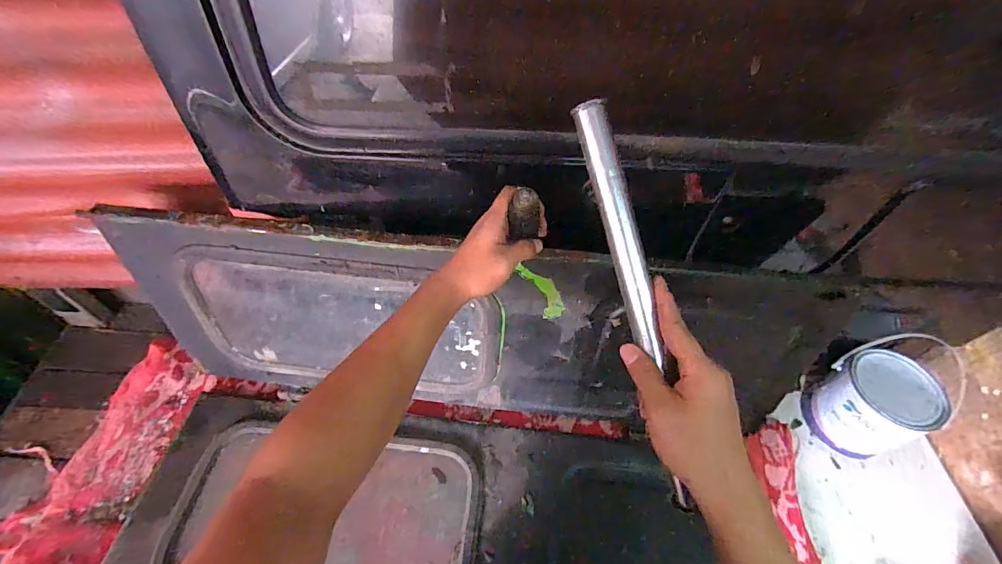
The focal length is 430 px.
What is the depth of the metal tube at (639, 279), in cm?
34.2
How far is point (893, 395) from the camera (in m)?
0.71
